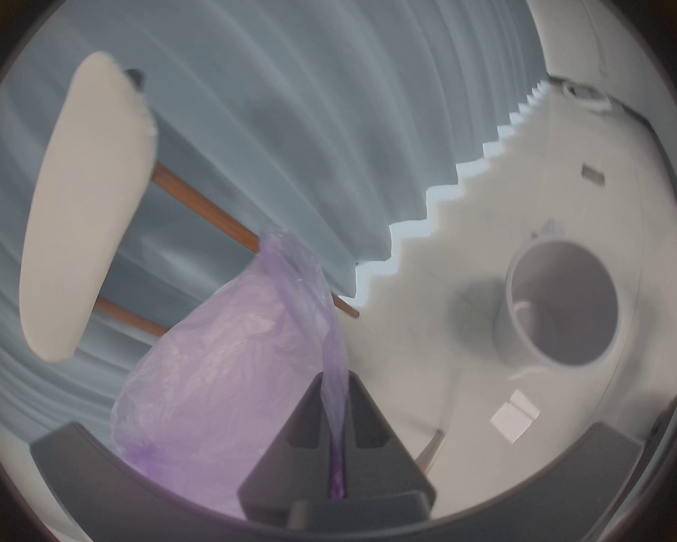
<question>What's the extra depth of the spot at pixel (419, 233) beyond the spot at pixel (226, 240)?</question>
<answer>27.9 cm</answer>
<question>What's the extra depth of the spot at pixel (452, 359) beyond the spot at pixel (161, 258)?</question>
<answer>12.7 cm</answer>
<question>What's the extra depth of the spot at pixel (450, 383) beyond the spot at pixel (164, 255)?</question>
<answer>10.2 cm</answer>
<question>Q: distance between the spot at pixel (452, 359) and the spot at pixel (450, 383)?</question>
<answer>6.1 cm</answer>
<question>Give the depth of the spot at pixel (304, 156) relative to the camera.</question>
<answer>37.1 cm</answer>
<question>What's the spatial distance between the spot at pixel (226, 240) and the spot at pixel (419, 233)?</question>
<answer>62.5 cm</answer>
